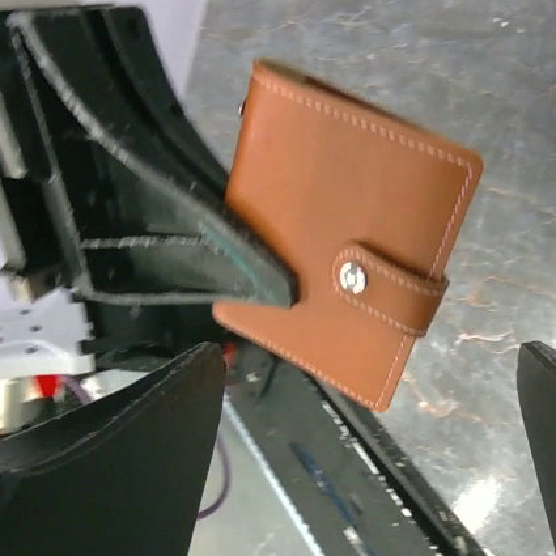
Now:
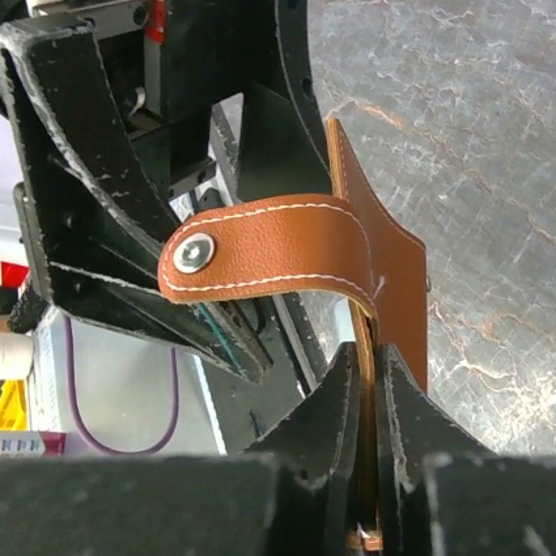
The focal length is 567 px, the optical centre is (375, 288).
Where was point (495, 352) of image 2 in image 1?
[487, 317]
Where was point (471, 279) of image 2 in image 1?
hidden
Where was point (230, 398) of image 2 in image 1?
[270, 436]
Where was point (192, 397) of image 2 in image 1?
[237, 446]
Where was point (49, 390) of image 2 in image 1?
hidden
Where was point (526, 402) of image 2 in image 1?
hidden
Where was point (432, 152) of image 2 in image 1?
hidden
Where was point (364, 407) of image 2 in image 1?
on the gripper
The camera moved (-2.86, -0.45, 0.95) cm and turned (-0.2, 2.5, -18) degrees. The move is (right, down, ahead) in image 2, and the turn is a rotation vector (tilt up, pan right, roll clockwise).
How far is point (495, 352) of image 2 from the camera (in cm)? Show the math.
Same point in image 1: (487, 317)
Lens distortion: small
Corrected for the turn = (487, 317) rotated by (0.2, -2.5, 18) degrees = (448, 344)
Shift in x = 448 − 495 = -47 px
Pixels from centre = 448 − 375 = 73 px
Depth = (focal length × move right − pixels from centre × move ahead) / shift = (567 × (-2.86) − 73 × 0.95) / (-47) = (-1621.62 − 69.35) / (-47) = -1690.97 / (-47) = 36.0 cm
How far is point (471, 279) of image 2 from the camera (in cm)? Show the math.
Same point in image 1: hidden, so can't triangulate
Estimated depth ≈ 38.6 cm
